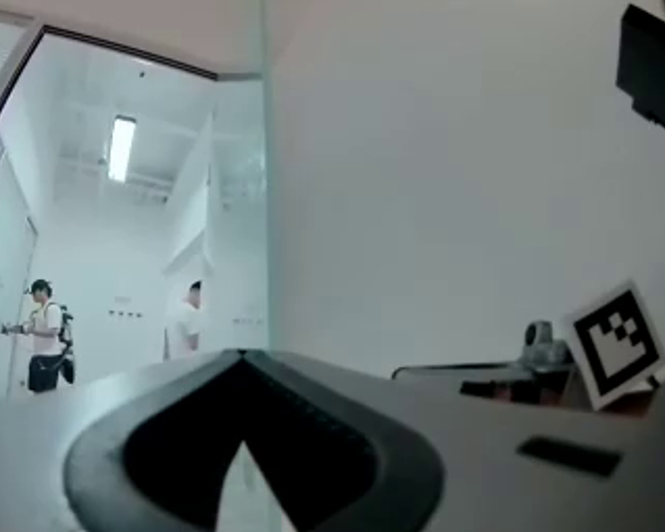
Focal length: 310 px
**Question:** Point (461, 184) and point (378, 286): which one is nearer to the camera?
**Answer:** point (461, 184)

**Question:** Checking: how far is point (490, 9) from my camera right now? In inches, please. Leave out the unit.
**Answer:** 24.0

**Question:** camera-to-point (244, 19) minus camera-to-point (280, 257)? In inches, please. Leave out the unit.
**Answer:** 8.7

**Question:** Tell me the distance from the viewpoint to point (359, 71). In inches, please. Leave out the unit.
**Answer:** 38.5

